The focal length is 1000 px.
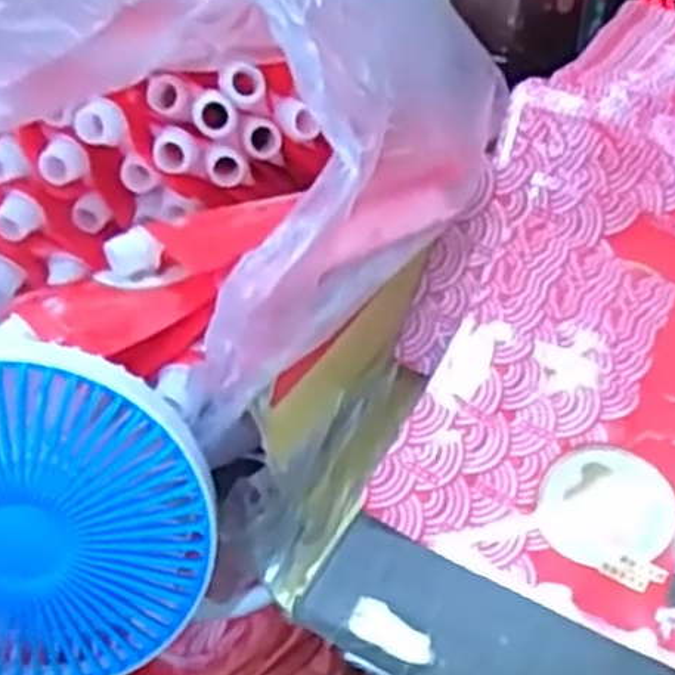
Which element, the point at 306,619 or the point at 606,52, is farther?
the point at 606,52

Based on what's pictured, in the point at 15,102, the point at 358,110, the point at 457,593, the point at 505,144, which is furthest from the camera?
the point at 505,144

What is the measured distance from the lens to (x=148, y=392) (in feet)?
1.490

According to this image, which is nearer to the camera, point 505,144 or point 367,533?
point 367,533

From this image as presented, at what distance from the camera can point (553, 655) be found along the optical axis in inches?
16.31

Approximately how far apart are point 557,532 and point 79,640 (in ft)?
0.764

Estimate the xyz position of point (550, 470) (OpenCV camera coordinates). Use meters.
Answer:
(0.103, 0.065, 0.473)

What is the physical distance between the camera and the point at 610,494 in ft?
1.511

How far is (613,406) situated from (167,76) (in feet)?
0.988

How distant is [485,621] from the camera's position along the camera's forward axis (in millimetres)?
427

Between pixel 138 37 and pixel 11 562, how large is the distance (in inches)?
10.12

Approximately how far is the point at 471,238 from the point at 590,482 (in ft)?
0.485

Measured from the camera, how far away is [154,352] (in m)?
0.477

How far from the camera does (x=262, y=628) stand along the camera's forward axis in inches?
26.91

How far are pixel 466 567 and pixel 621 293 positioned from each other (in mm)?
169

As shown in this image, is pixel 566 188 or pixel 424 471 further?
pixel 566 188

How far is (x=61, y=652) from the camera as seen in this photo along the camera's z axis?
45.9 cm

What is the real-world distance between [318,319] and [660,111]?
0.227 m

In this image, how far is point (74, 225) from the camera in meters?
0.604

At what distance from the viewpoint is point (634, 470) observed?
1.530ft

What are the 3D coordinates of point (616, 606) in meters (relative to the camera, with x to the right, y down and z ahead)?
(0.127, 0.122, 0.433)

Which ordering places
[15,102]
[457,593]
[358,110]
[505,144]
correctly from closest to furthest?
[358,110], [457,593], [15,102], [505,144]

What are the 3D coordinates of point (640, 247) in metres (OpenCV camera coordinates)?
(0.158, -0.045, 0.523)
